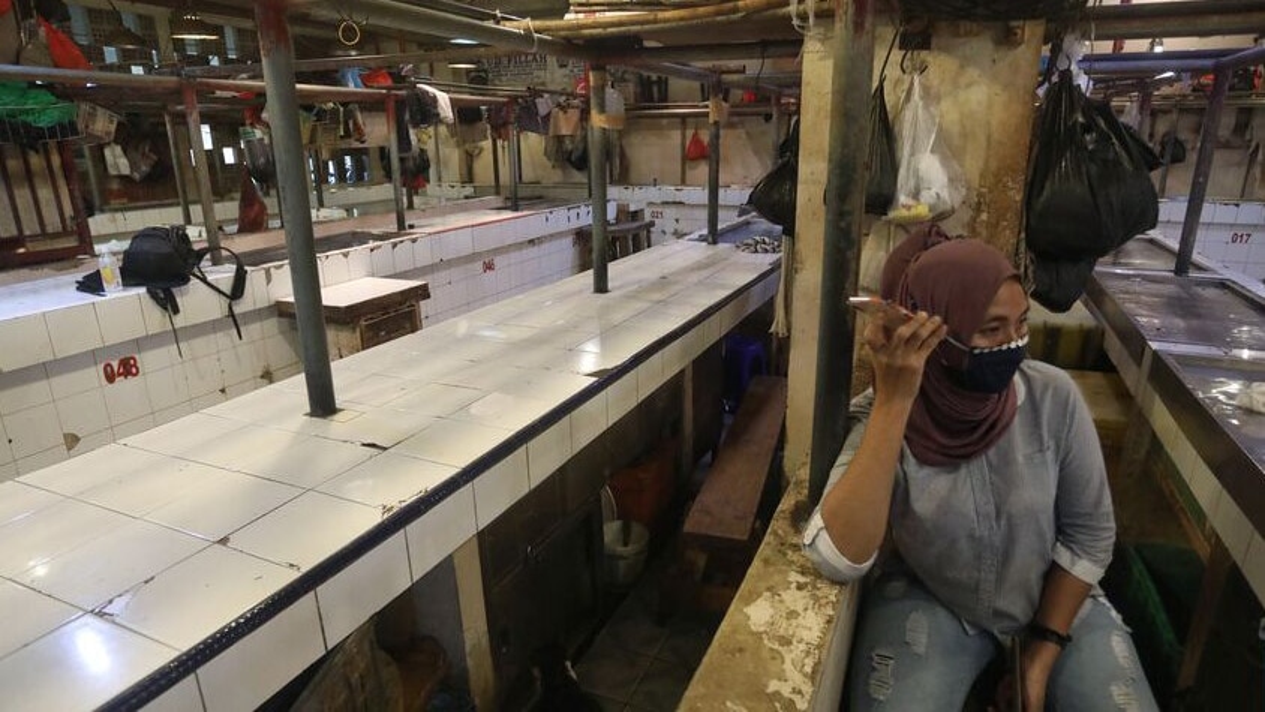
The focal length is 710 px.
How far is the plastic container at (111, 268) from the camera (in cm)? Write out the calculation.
Endpoints: (104, 243), (113, 293)
Real span ~ 32.5 cm
Span in the image = sqrt((113 - 104)**2 + (293 - 243)**2) = 51 px
Depth = focal length * real span / span in the image = 710 * 32.5 / 51 = 452.5 cm
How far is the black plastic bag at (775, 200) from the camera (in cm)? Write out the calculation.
Endpoints: (788, 155), (785, 234)
Real span ~ 35.8 cm
Span in the image = sqrt((788 - 785)**2 + (234 - 155)**2) = 79 px
Depth = focal length * real span / span in the image = 710 * 35.8 / 79 = 321.7 cm
